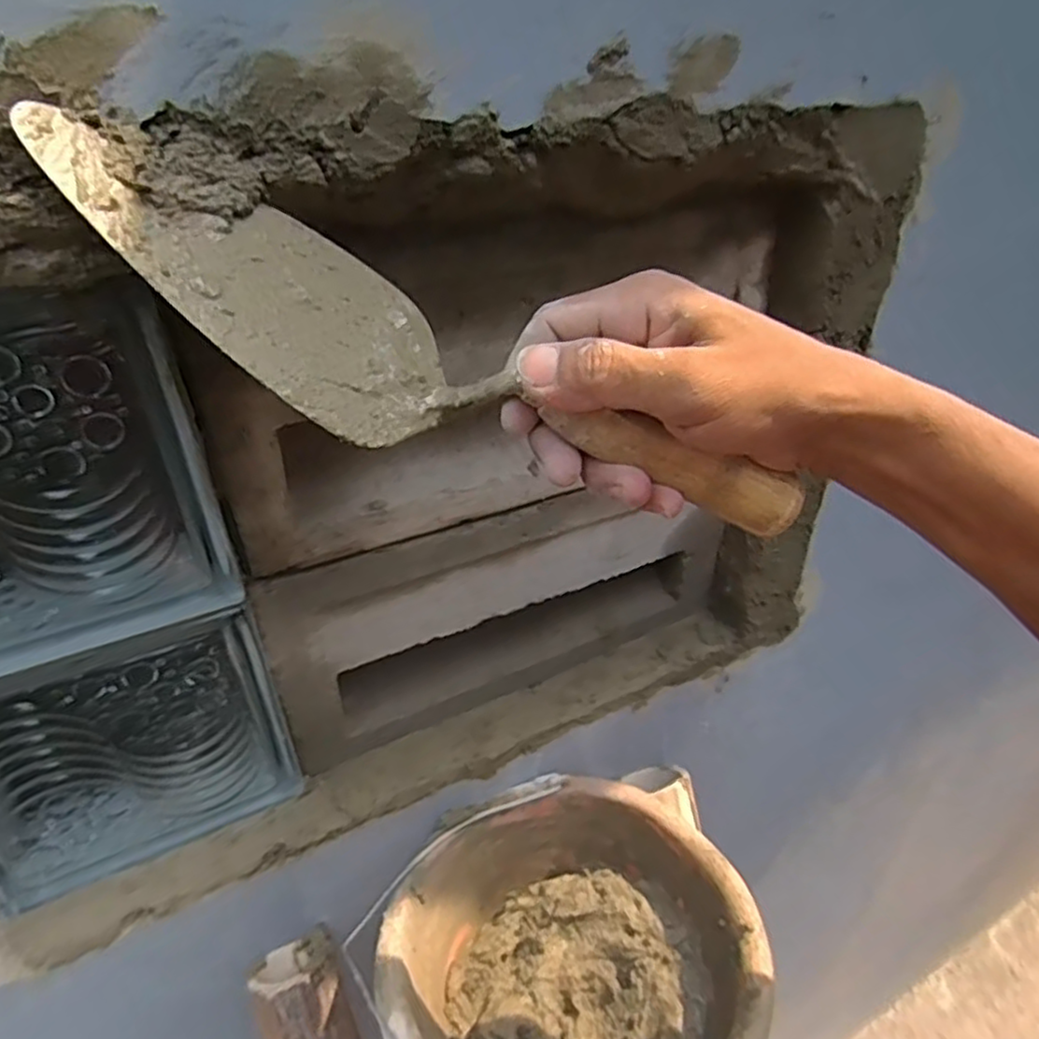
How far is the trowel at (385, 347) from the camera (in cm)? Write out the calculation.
Opposite edges: (11, 126), (789, 529)
Actual span ≈ 35.0 cm
Span in the image = √((789 - 11)² + (529 - 126)²) = 876 px
Focal length ≈ 710 px
Depth = focal length · actual span / span in the image = 710 · 35.0 / 876 = 28.4 cm
